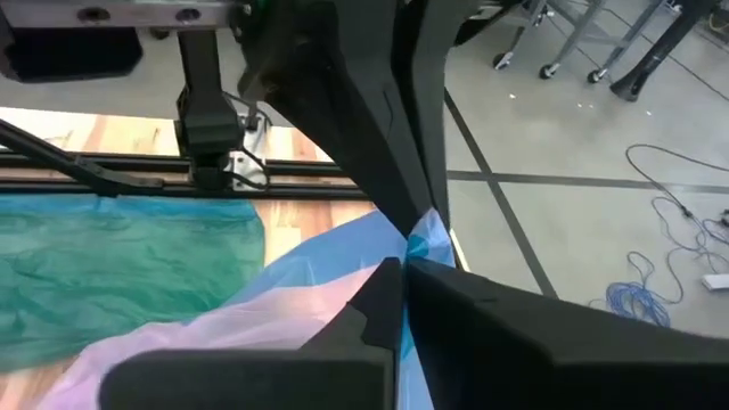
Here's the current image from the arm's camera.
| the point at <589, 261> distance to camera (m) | 1.819 |
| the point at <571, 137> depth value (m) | 2.570 |
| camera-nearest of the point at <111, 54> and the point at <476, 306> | point at <476, 306> |
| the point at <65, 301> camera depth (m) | 0.415 |
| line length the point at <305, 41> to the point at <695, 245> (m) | 2.802 |
